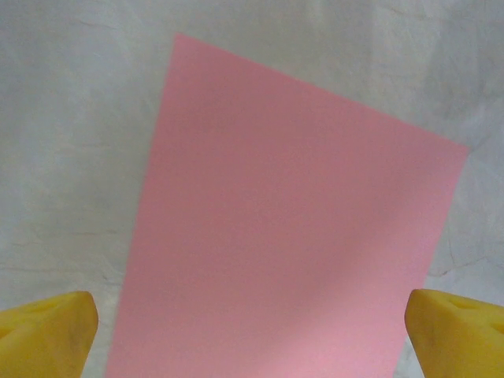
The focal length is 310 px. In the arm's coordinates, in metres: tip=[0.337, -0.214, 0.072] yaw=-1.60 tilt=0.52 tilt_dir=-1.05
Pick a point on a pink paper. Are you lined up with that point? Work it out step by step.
Pink paper: pixel (294, 204)
Where the gripper would land: (197, 247)
Offset right in the image: about 0.051 m
Offset up in the image: about 0.015 m
Image right, in the arm's axes = (cos(yaw), sin(yaw)) = (cos(-1.60), sin(-1.60)) = (-0.029, -1.000)
Image up, in the arm's axes = (-sin(yaw), cos(yaw)) = (1.000, -0.029)
Move = offset right * image right + offset up * image up = 0.051 * (-0.029, -1.000) + 0.015 * (1.000, -0.029) = (0.014, -0.051) m
Target = tip + move = (0.337, -0.214) + (0.014, -0.051) = (0.351, -0.265) m
Distance to move = sqrt(0.014^2 + (-0.051)^2) = 0.053 m
Lined up (within 0.02 m)? 0.053 >= 0.02, so no
